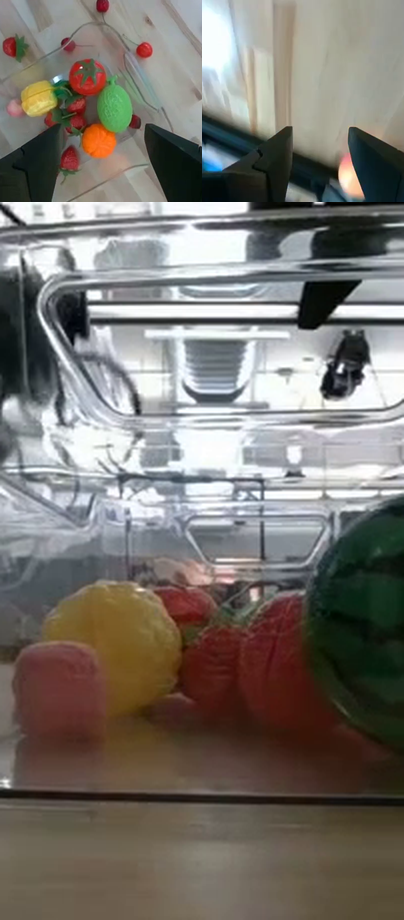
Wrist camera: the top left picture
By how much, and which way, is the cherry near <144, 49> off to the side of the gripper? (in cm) right: 7.1
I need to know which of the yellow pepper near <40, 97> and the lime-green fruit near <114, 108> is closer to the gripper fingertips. lime-green fruit
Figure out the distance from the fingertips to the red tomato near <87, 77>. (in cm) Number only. 14.9
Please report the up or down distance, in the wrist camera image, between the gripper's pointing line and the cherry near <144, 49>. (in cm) up: 3.0
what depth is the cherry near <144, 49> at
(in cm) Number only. 28.1
